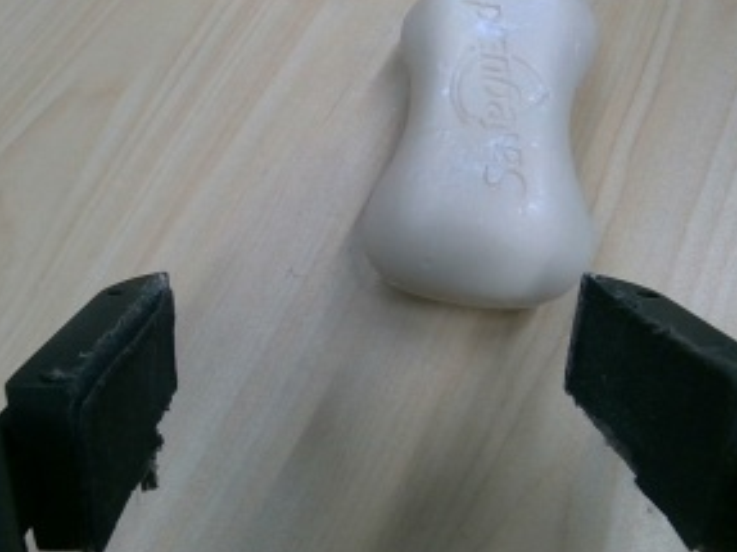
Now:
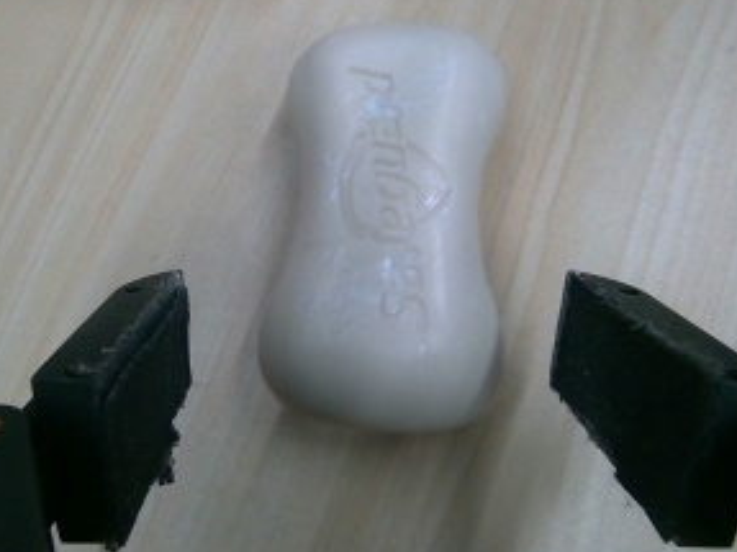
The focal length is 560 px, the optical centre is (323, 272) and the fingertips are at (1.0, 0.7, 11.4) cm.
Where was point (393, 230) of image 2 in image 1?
[497, 119]
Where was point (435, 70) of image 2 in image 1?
[539, 2]
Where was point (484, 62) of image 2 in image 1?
[581, 4]
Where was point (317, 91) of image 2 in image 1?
[431, 19]
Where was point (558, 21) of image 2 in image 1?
out of view
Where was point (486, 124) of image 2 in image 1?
[580, 52]
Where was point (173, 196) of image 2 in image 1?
[287, 124]
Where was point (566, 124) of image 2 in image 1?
[648, 79]
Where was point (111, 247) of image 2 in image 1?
[229, 161]
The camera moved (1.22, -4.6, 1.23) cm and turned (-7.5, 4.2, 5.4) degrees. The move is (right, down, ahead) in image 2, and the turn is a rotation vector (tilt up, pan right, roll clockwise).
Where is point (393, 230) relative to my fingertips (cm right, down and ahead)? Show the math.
In image 1: (497, 119)
Lens distortion: small
Without the rotation = (497, 119) rotated by (7.5, -4.2, -5.4) degrees = (441, 26)
Shift in y = 26 - 230 = -204 px
Pixels from centre = 26 - 272 = -246 px
Depth = (focal length · move down - pixels from centre · move ahead) / shift = (560 · (-4.6) - (-246) · 1.23) / (-204) = (-2576 - (-302.58)) / (-204) = -2273.42 / (-204) = 11.1 cm
Right of the camera = (x - centre x) · depth / focal length = (393 - 323) · 11.1 / 560 = 1.4 cm
Down from the camera = (y - centre y) · depth / focal length = (230 - 272) · 11.1 / 560 = -0.8 cm
Offset = (right, down, depth) - fingertips = (1.4, -0.8, 11.1) - (1.0, 0.7, 11.4) = (0.4, -1.5, -0.3) cm
Is that point where the fingertips would close? maybe
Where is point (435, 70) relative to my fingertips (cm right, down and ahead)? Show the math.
In image 1: (539, 2)
Lens distortion: small
Without the rotation = (539, 2) rotated by (7.5, -4.2, -5.4) degrees = (477, -106)
Shift in y = -106 - 70 = -176 px
Pixels from centre = -106 - 272 = -378 px
Depth = (focal length · move down - pixels from centre · move ahead) / shift = (560 · (-4.6) - (-378) · 1.23) / (-176) = (-2576 - (-464.94)) / (-176) = -2111.06 / (-176) = 12.0 cm
Right of the camera = (x - centre x) · depth / focal length = (435 - 323) · 12.0 / 560 = 2.4 cm
Down from the camera = (y - centre y) · depth / focal length = (70 - 272) · 12.0 / 560 = -4.3 cm
Offset = (right, down, depth) - fingertips = (2.4, -4.3, 12.0) - (1.0, 0.7, 11.4) = (1.4, -5.0, 0.6) cm
Is that point where the fingertips would close? no
